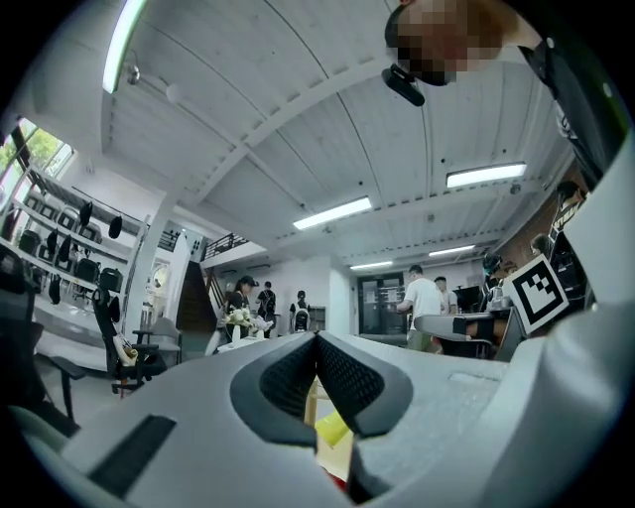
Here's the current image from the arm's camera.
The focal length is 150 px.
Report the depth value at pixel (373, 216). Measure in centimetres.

256.1 centimetres

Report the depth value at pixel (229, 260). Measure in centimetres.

475.7 centimetres

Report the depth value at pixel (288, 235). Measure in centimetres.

356.2 centimetres

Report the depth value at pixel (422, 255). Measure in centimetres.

416.4 centimetres

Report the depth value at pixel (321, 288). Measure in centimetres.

402.1 centimetres

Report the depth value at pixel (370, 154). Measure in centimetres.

155.3 centimetres

